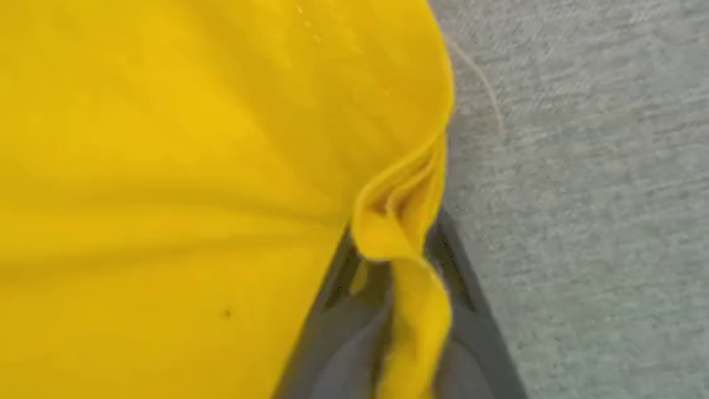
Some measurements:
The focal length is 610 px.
**How far does the camera sit from pixel (195, 198)? I need it in millimetres.**
About 103 millimetres

**From the camera, how far is pixel (223, 200)? I need it in millimetres.**
About 103 millimetres

**Depth to pixel (163, 338), please. I need it in millimetres.**
About 104 millimetres

**Can you tell how far pixel (161, 366) is from the camera? I need it in millimetres.**
About 103 millimetres

**Report the depth value at pixel (576, 390). I need it in millimetres.**
About 96 millimetres

